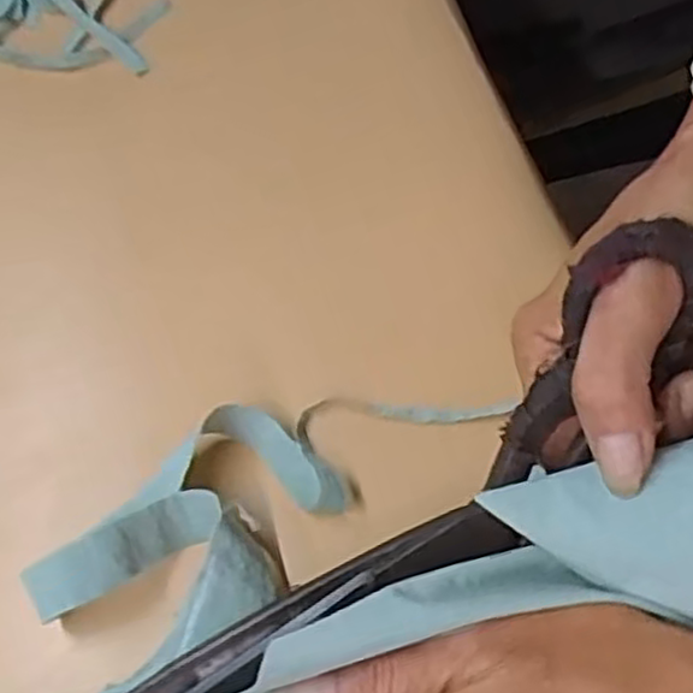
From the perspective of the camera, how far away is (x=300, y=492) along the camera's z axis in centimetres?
28.0

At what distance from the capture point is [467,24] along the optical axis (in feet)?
1.761

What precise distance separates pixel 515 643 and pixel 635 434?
0.060m

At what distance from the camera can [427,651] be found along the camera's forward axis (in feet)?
0.693

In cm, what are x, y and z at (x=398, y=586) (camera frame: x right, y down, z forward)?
(1.5, 6.4, 22.1)

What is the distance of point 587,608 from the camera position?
20.8 cm

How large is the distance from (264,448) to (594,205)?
70.7cm

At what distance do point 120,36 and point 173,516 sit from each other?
22.2cm

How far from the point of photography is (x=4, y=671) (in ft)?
0.892

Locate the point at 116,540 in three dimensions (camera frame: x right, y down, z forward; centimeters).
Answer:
(-6.9, 6.0, 26.6)

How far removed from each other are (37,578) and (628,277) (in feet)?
0.642

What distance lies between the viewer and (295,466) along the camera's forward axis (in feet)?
0.930

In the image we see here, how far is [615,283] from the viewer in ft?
0.687

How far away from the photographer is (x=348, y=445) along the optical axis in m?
0.289

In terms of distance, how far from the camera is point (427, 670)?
0.689ft

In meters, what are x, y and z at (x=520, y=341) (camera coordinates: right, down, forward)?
(0.054, -0.001, 0.256)
